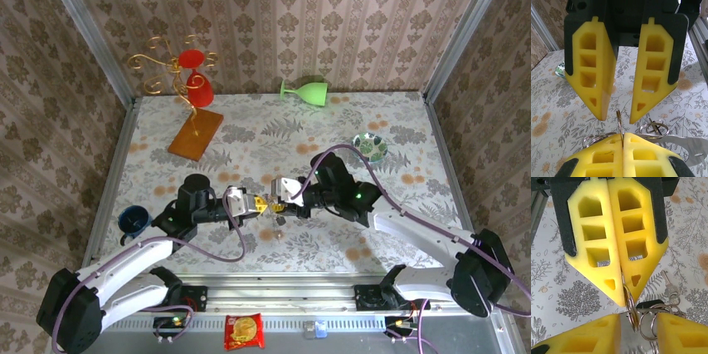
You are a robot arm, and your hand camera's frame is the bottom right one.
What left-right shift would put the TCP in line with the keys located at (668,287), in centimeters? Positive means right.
+5.6
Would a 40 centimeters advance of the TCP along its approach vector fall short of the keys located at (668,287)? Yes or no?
No
